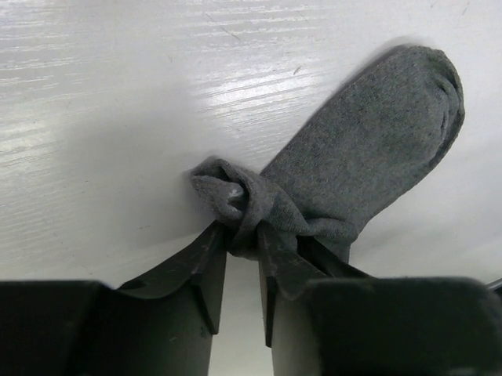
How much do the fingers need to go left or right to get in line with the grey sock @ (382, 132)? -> Around 2.8in to the right.
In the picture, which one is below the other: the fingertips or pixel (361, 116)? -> In the picture, the fingertips are below pixel (361, 116).
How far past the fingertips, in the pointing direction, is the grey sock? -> Looks like 1.5in.
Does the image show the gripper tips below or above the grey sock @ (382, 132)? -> The gripper tips appear below the grey sock @ (382, 132) in the image.
